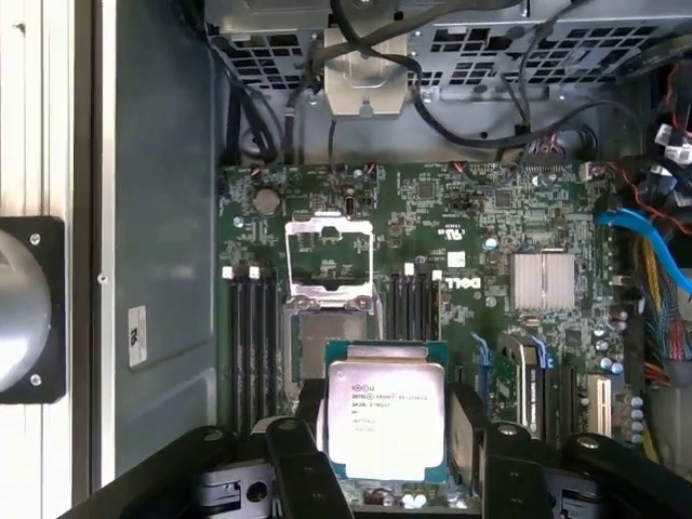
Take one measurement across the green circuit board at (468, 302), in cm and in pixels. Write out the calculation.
Real size ~ 30.2 cm
Endpoints: (218, 302), (614, 302)
Size in pixels = 614 - 218 = 396 px
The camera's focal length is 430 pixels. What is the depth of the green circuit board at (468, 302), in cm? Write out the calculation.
Distance = focal length * real size / size in pixels = 430 * 30.2 / 396 = 32.8 cm
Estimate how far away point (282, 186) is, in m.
0.333
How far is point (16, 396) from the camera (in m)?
0.354
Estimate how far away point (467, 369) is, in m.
0.324
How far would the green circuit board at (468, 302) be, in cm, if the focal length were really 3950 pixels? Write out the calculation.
Distance = focal length * real size / size in pixels = 3950 * 30.2 / 396 = 301.2 cm
